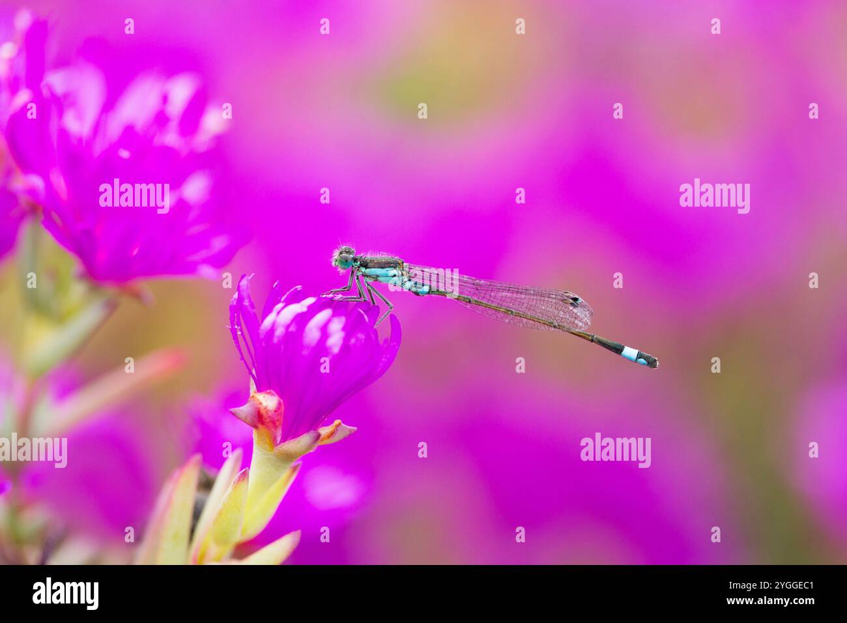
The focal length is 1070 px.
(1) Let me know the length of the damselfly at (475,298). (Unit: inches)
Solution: Roughly 1.3 in at its longest.
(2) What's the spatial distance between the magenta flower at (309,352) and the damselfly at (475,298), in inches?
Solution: Straight line: 0.9 in.
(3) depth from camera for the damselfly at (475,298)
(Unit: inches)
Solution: Estimated at 4.1 in.
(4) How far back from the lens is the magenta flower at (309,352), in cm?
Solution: About 8.6 cm from the camera.
